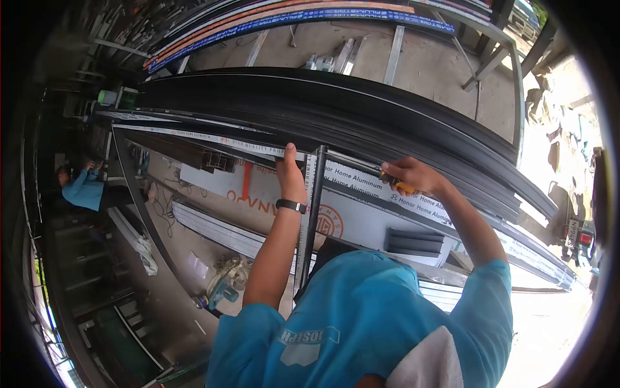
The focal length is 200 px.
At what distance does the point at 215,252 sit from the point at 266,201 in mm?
1416

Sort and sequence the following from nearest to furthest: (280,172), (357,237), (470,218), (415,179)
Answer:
(470,218) → (415,179) → (280,172) → (357,237)

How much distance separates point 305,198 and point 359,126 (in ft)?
0.84

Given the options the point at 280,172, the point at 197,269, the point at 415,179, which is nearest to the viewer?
the point at 415,179

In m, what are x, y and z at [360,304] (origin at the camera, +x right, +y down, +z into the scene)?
(0.089, 0.171, 0.283)

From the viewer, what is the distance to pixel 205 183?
80.7 centimetres

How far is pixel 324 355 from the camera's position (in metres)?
0.19

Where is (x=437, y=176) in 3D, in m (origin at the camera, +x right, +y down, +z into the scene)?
(0.262, -0.045, 0.331)

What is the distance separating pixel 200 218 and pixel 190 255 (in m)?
0.54

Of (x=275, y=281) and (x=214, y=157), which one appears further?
(x=214, y=157)

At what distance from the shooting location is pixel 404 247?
57.2cm

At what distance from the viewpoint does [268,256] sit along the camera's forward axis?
38.9 centimetres

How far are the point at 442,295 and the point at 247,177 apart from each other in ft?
4.81

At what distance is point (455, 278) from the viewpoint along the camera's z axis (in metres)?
0.53

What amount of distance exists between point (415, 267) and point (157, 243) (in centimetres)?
185.4

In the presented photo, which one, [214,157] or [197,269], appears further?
[197,269]

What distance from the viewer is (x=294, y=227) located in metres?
0.43

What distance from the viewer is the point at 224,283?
137.1 centimetres

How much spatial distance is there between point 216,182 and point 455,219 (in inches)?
32.99

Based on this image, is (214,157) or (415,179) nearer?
(415,179)

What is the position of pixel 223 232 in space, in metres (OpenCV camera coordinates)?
(-0.735, 0.299, 1.655)

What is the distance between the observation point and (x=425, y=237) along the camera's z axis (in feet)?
1.77

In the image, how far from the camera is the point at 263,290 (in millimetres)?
359
